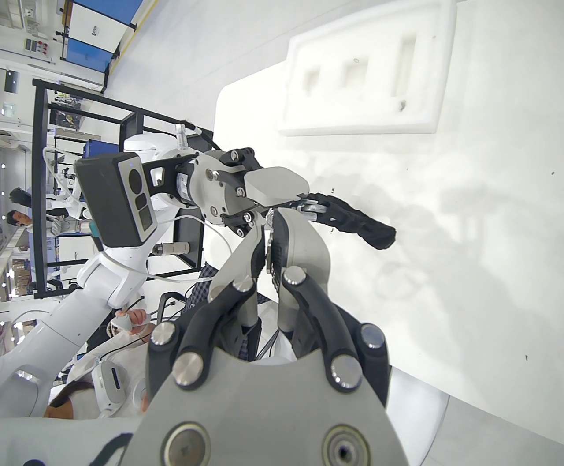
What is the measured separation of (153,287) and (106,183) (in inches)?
113.22

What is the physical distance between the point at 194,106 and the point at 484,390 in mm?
2384

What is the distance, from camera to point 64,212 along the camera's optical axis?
2135mm

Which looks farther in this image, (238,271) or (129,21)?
(129,21)

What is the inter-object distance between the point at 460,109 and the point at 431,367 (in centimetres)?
40.4

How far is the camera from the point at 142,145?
278 mm

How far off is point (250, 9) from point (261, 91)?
1.462 m

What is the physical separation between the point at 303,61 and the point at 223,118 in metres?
0.340

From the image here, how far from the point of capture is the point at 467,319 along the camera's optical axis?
29.1cm

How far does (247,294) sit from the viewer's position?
8.4 centimetres

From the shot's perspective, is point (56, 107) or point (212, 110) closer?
point (56, 107)

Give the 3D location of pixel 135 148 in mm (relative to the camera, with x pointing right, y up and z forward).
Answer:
(-192, 106, 281)

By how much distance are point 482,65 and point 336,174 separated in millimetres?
270

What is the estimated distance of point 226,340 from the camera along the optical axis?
7.6 centimetres

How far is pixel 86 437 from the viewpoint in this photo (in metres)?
0.227

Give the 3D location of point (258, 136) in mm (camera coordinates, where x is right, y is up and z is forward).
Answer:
(-50, 246, 575)

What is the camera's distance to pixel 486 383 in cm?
27.0

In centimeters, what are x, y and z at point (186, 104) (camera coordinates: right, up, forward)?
(-88.0, 119.3, 202.0)

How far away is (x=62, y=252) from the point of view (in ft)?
10.982

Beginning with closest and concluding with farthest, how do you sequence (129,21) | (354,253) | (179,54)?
(354,253), (179,54), (129,21)

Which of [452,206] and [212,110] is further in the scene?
[212,110]

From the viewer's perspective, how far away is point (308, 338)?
0.075 metres

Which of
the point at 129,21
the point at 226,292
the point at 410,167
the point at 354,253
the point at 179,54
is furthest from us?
the point at 129,21
